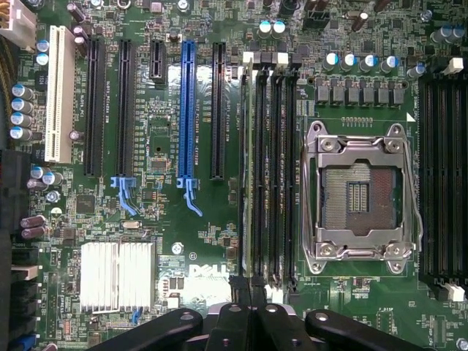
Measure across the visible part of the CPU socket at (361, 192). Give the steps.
True size ~ 8.5 cm
Opposite edges: (361, 136), (361, 259)
Size in pixels = 259 - 136 = 123 px
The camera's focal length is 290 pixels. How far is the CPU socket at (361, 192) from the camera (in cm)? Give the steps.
Depth = focal length * true size / size in pixels = 290 * 8.5 / 123 = 20.0 cm
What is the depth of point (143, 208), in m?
0.196
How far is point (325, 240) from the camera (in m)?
0.195
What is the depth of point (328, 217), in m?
0.197
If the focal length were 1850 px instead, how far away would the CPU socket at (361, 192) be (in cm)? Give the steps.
Depth = focal length * true size / size in pixels = 1850 * 8.5 / 123 = 127.8 cm
